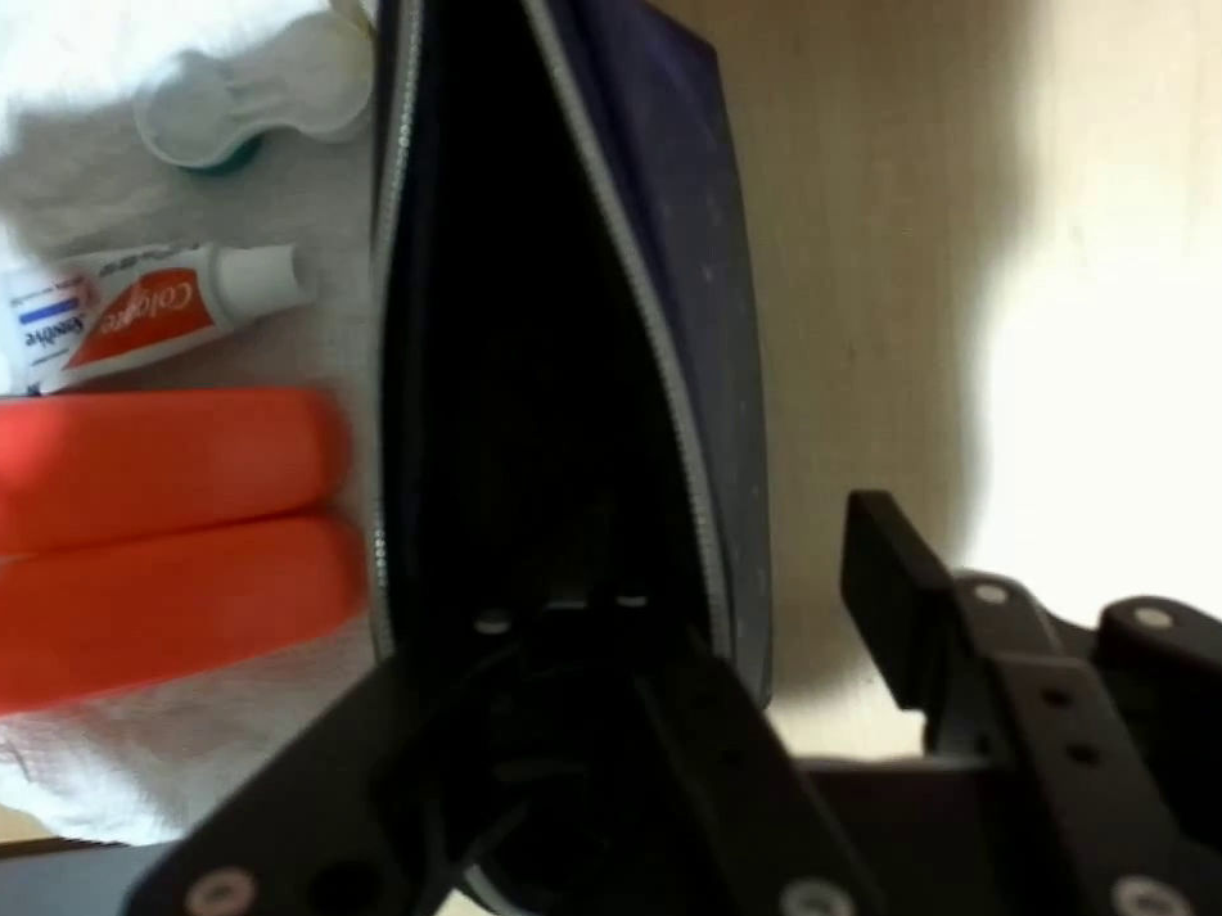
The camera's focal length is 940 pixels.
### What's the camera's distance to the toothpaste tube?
about 24.9 centimeters

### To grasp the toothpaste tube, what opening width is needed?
about 3.2 centimeters

